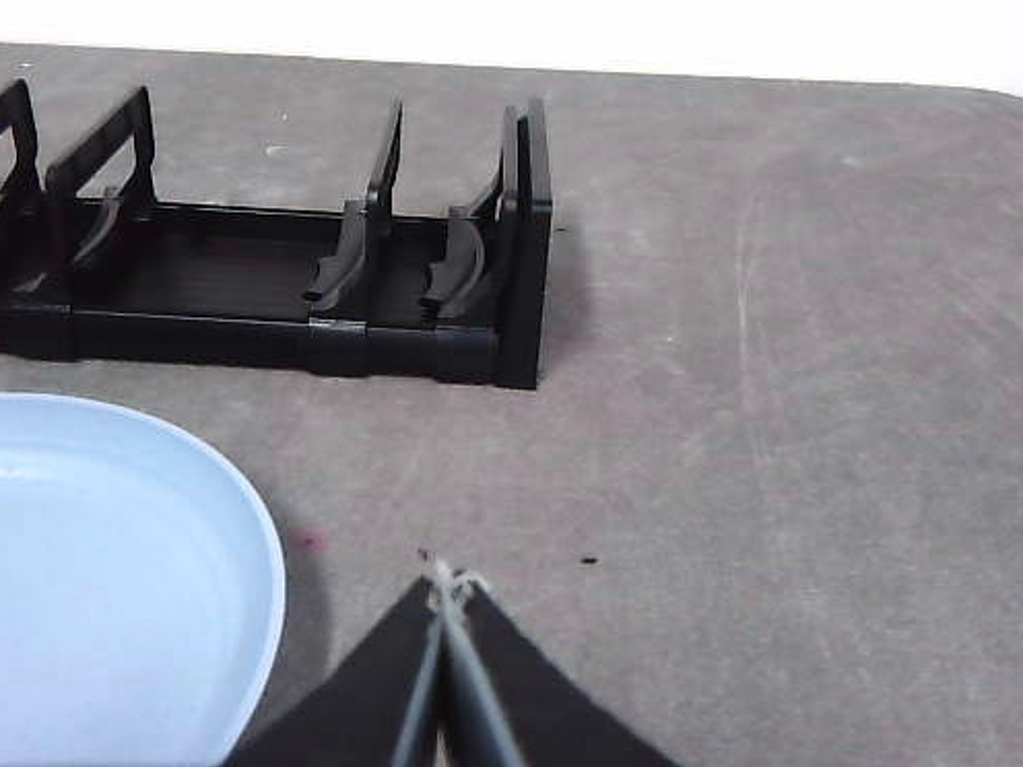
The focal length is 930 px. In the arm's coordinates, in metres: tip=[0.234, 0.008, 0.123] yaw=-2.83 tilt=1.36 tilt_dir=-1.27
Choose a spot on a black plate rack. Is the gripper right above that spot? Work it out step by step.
Black plate rack: at (27, 267)
Spot straight below the gripper: below the image
Offset right in the image ≈ -0.187 m
Offset up in the image ≈ 0.303 m
Image right, in the arm's axes = (cos(yaw), sin(yaw)) = (cos(-2.83), sin(-2.83)) = (-0.952, -0.307)
Image up, in the arm's axes = (-sin(yaw), cos(yaw)) = (0.307, -0.952)
Move = offset right · image right + offset up · image up = -0.187 · (-0.952, -0.307) + 0.303 · (0.307, -0.952) = (0.271, -0.231) m
Target = tip + move = (0.234, 0.008) + (0.271, -0.231) = (0.505, -0.223) m
Distance to move = √(0.271² + (-0.231)²) = 0.356 m
Lined up (within 0.02 m)? 0.356 ≥ 0.02, so no
